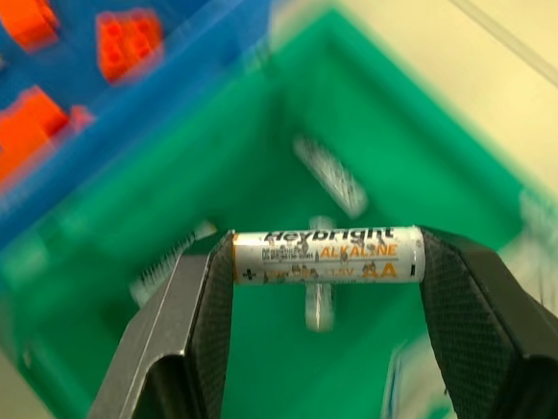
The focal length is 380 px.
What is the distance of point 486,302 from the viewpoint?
0.212 ft

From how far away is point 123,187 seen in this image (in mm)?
131

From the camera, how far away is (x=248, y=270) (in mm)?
95

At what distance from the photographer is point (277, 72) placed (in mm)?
147

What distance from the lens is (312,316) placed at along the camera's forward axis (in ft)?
0.53

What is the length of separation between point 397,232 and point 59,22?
240 mm

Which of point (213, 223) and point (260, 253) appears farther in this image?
point (213, 223)

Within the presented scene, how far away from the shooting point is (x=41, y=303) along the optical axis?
5.33 inches

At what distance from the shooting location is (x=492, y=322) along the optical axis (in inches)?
2.45

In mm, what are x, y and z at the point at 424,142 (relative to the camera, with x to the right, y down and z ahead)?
(54, -25, 143)

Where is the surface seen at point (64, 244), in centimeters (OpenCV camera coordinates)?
(-7.3, 1.2, 12.6)

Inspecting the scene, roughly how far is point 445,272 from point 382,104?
8.5 cm

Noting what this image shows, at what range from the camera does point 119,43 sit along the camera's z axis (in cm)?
21.0

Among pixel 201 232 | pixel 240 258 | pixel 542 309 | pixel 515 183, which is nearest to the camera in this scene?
pixel 542 309

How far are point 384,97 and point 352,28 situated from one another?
1.13 inches

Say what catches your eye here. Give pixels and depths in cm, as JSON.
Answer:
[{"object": "battery", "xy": [327, 255], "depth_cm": 9.3}]

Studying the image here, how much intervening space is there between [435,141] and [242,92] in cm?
7.3

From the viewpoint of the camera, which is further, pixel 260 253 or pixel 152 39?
pixel 152 39
